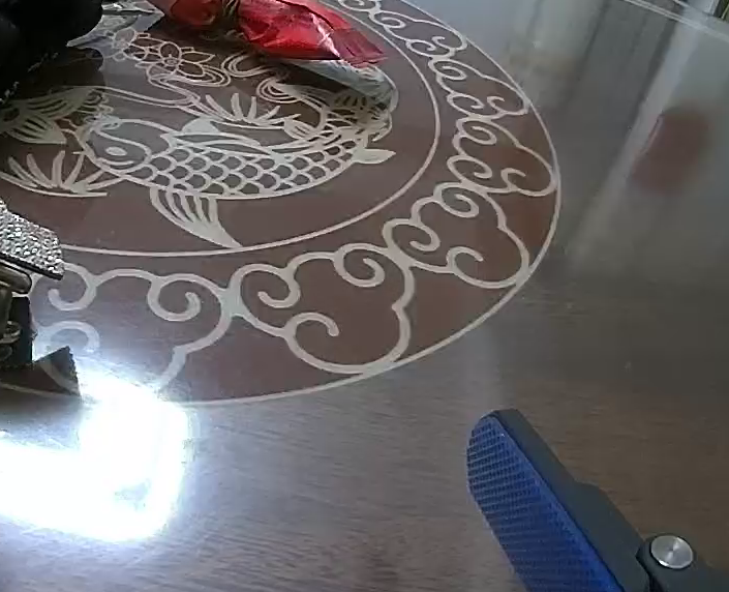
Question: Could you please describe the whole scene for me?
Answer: A glossy brown surface carries a large round design of a scaly fish encircled by curling cloud-like swirls. A shiny red item lies near the top, and some dark and sparkly silver things are partly in view at the left edge. A bright light reflects off the surface at the lower left, and a blue and dark grey gripper finger reaches in from the lower right.

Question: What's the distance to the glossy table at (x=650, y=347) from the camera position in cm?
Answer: 20.0 centimetres.

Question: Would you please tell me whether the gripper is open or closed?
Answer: Only one finger is clearly in view with nothing against it, so the gripper appears to be open.

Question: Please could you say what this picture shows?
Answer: It shows a shiny brown surface decorated with a round fish and swirl pattern, with a shiny red item near the top and a blue gripper finger at the lower right.

